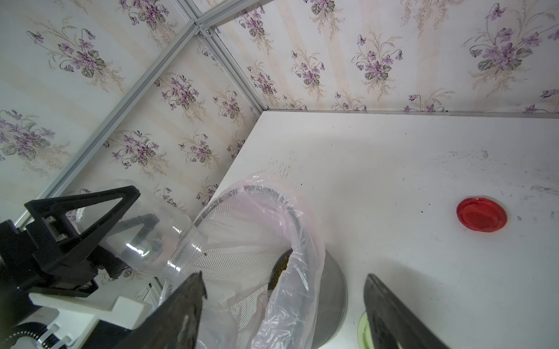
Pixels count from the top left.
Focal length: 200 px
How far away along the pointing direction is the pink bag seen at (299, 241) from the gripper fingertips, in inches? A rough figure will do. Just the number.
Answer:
4
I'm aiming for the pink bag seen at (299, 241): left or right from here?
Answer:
right
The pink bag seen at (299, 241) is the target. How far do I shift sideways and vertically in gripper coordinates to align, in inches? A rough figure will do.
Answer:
right: 1, down: 3
